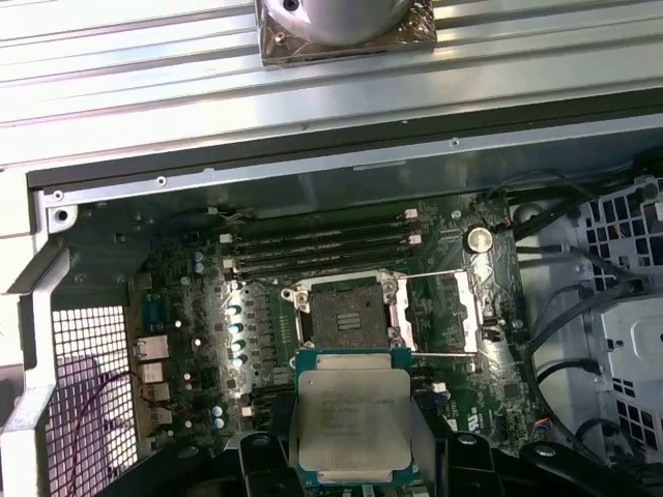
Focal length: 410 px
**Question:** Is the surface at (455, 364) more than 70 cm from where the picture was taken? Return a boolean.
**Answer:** False

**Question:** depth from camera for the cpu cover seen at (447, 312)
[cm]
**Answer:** The distance from the camera to the cpu cover seen at (447, 312) comes out to 33.1 cm.

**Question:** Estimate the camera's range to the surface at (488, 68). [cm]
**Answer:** The surface at (488, 68) is at a depth of 36.5 cm.

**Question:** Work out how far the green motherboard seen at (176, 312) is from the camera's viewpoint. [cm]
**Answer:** The green motherboard seen at (176, 312) has a depth from the camera of 33.5 cm.

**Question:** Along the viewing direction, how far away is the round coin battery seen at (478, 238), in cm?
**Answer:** Relative to the camera, the round coin battery seen at (478, 238) sits at a depth of 33.0 cm.

